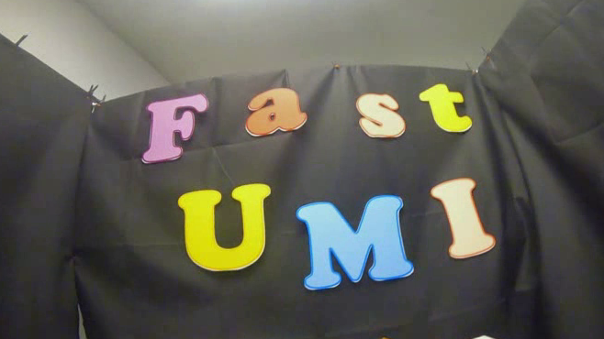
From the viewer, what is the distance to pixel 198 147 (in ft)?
3.555

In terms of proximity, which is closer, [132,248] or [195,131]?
[132,248]

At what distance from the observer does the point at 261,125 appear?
1107 mm

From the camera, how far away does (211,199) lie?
38.98 inches

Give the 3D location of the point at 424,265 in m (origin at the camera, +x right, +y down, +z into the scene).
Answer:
(0.391, 0.333, 0.849)

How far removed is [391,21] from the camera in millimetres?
2025

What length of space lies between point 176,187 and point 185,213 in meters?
0.123

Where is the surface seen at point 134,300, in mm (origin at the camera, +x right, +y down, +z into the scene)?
(-591, 491, 831)

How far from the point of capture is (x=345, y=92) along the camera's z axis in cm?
115.1

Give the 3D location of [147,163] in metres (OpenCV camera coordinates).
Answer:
(-0.591, -0.051, 1.059)

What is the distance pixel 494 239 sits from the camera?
0.855 m

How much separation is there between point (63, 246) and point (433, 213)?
53.03 inches

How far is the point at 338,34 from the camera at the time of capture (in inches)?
86.48

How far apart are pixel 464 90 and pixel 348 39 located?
4.596ft

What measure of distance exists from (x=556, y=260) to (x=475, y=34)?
88.03 inches

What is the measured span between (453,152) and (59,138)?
4.996ft

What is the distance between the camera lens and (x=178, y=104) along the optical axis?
1.162 metres

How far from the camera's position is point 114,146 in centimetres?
108.2

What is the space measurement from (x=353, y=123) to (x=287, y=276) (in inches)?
25.75

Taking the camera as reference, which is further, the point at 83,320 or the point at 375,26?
the point at 375,26

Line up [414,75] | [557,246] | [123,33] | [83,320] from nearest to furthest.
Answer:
1. [557,246]
2. [83,320]
3. [414,75]
4. [123,33]

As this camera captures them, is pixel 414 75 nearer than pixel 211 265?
No

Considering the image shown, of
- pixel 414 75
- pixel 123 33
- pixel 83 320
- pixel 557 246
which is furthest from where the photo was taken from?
pixel 123 33
